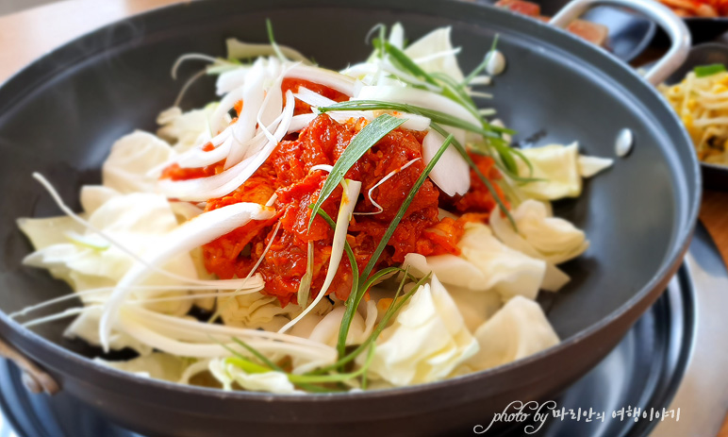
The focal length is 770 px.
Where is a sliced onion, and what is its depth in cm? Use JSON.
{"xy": [176, 247], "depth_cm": 33.5}
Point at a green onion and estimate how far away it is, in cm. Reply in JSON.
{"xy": [419, 111], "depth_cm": 34.0}
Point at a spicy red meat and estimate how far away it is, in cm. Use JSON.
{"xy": [305, 193], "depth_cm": 31.0}
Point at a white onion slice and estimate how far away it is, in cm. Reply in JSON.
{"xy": [135, 256], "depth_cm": 31.1}
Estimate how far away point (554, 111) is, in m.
0.49
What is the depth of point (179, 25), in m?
0.50
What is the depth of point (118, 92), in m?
0.49
